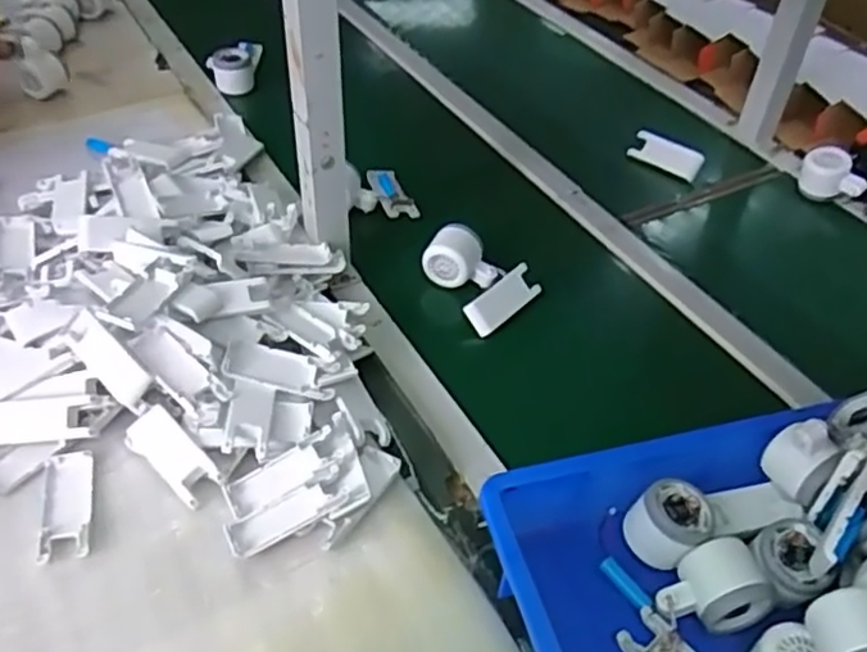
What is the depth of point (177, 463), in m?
0.677
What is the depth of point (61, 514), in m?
0.647
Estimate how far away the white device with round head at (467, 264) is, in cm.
87.2
